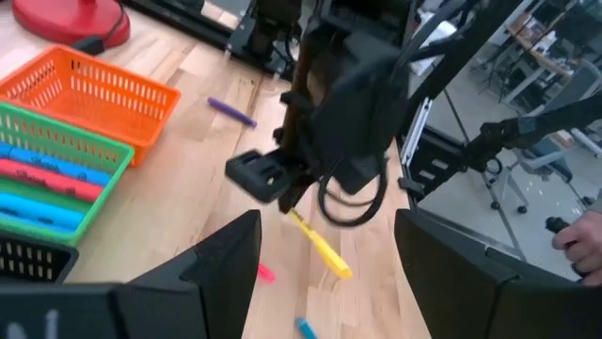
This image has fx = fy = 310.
If the pink marker @ <266, 274> got shoved away from the blue marker @ <87, 174>, would it move to the right from the camera's view?
1. no
2. yes
Answer: 2.
To slide the blue marker @ <87, 174> toward the centre of the photo, which side of it should you push on, right or left?
1. right
2. left
Answer: 2.
When the gripper slides sideways to push the pink marker @ <266, 274>, which side of the gripper trails, left or right, from the camera's view?
1. left
2. right
Answer: 2.
In image coordinates where y increases downward, which object has the smaller y value: the pink marker @ <266, 274> or the blue marker @ <87, 174>?
1. the pink marker
2. the blue marker
Answer: 2.
In a horizontally flipped print of this photo, which half, left or right, should you tell a friend to check for the part of the orange bin @ <68, 86>?
1. left
2. right
Answer: 2.
